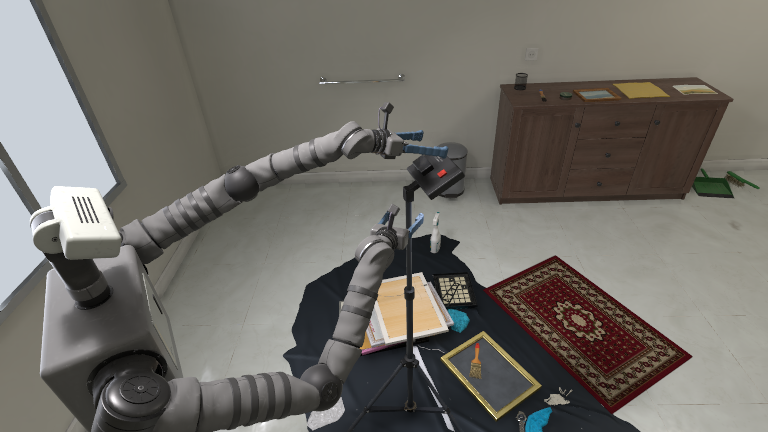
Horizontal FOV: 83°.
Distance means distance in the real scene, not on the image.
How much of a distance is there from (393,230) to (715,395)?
1.916 meters

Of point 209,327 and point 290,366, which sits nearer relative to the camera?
point 290,366

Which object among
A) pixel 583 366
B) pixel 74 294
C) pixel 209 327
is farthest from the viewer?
pixel 209 327

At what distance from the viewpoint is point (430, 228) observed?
3.122 metres

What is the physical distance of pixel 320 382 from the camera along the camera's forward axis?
0.936 metres

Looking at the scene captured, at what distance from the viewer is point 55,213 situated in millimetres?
769

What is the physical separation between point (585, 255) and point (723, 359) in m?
0.888

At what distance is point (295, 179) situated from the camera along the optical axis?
3.670 meters

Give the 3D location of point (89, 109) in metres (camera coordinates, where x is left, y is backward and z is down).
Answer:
(1.398, -2.063, -0.505)

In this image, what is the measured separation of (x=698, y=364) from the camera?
7.068 feet

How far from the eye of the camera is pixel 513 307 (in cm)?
249.1

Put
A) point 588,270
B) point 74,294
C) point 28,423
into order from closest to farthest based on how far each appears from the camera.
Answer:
1. point 74,294
2. point 28,423
3. point 588,270

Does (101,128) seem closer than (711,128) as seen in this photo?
Yes

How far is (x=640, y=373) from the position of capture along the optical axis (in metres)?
2.123

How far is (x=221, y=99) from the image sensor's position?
3.275m

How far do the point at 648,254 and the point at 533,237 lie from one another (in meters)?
0.712

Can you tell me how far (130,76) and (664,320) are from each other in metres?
3.260

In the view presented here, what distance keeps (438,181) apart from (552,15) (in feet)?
7.507

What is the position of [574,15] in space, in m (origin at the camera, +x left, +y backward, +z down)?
(-1.272, -2.902, -1.339)

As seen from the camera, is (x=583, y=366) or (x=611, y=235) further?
(x=611, y=235)

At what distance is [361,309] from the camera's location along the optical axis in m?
1.019

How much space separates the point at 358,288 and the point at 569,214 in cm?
258.8

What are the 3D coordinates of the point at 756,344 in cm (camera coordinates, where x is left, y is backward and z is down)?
(-191.4, -223.3, 66.0)
